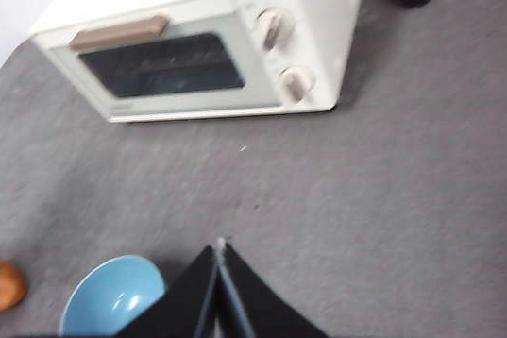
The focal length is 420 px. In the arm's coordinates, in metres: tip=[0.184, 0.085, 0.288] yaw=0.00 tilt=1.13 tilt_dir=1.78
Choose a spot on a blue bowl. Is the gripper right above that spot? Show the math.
Blue bowl: pixel (112, 295)
Spot straight below the gripper: below the image
Gap right in the image ≈ -0.236 m
Gap up in the image ≈ 0.138 m
Image right, in the arm's axes = (cos(yaw), sin(yaw)) = (cos(0.00), sin(0.00)) = (1.000, 0.000)
Image up, in the arm's axes = (-sin(yaw), cos(yaw)) = (0.000, 1.000)
Move = gap right × image right + gap up × image up = -0.236 × (1.000, 0.000) + 0.138 × (0.000, 1.000) = (-0.236, 0.138) m
New position = tip + move = (0.184, 0.085) + (-0.236, 0.138) = (-0.052, 0.223) m
Length of the move = √((-0.236)² + 0.138²) = 0.273 m
Lined up (within 0.02 m)? 0.273 ≥ 0.02, so no
